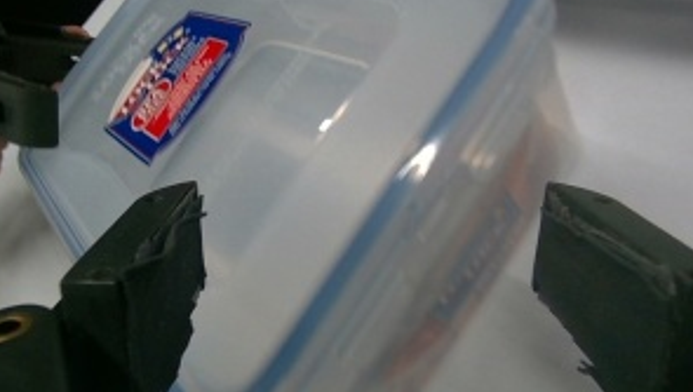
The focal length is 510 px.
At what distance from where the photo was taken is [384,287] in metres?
0.104

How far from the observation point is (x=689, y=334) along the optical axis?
68mm

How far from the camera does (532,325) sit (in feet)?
0.467

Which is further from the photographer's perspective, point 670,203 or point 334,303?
point 670,203

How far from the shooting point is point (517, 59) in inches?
4.07

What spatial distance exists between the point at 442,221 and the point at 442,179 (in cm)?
1.2

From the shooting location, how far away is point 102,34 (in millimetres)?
212

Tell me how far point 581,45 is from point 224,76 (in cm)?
11.7

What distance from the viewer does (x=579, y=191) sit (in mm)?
92

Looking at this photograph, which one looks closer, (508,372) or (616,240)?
(616,240)

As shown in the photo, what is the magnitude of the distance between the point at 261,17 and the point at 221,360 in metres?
0.101

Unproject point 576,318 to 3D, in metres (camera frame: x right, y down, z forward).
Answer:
(0.039, 0.021, 0.088)

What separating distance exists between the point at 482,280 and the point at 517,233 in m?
0.017

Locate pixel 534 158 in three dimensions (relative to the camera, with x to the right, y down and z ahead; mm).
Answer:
(55, -11, 151)

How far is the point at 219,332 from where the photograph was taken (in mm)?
111

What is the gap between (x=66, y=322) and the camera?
6.4 cm

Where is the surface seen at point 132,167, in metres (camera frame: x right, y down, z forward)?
(-0.067, -0.009, 0.156)

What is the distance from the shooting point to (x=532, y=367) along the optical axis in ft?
0.453

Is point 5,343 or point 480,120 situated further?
point 480,120

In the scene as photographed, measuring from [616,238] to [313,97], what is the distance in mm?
76

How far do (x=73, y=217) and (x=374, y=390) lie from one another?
0.109 meters

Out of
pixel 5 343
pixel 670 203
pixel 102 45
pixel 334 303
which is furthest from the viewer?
pixel 102 45

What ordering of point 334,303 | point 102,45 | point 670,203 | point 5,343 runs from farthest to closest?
point 102,45 > point 670,203 > point 334,303 > point 5,343
